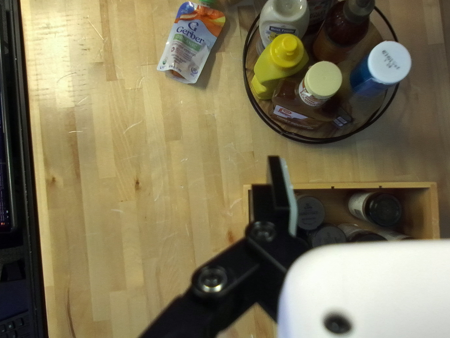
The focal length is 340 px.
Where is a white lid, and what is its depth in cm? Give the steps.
Position in the image: (390, 56)
Endpoints: (374, 47), (404, 77)
Apparent size = sqrt((404 - 374)**2 + (77 - 47)**2) = 42 px
Actual size ~ 4.0 cm
Distance = focal length * actual size / apparent size = 340 * 4.0 / 42 = 32.4 cm
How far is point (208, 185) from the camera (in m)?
0.548
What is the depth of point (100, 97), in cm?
55.1
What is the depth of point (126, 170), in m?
0.547
